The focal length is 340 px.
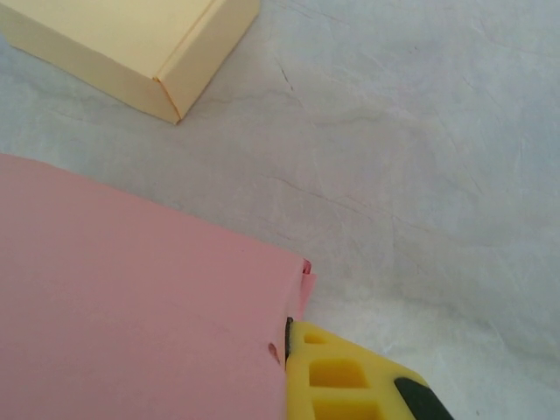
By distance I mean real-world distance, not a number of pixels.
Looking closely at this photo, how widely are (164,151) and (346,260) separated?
0.134 meters

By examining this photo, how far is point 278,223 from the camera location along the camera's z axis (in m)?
0.207

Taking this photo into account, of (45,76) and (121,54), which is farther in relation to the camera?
(45,76)

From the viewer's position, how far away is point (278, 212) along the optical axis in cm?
20.9

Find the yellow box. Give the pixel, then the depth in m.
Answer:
[131,35], 0.197 m

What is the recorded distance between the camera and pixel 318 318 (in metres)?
0.192

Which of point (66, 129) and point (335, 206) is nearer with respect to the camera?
point (335, 206)

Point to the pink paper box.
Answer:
(131, 297)

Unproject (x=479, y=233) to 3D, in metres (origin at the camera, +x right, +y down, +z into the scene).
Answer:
(0.120, 0.013, 0.201)

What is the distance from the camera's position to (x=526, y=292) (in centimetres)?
19.1

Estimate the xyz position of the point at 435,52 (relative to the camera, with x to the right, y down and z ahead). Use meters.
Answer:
(0.109, -0.108, 0.233)

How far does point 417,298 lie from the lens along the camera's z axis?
0.193 meters

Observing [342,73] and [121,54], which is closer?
[121,54]

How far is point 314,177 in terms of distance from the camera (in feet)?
0.701

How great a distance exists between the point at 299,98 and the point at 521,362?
200mm

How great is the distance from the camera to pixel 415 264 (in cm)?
19.7

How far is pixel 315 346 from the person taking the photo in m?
0.075

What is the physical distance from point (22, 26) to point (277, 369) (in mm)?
266

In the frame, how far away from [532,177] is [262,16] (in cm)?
20.9
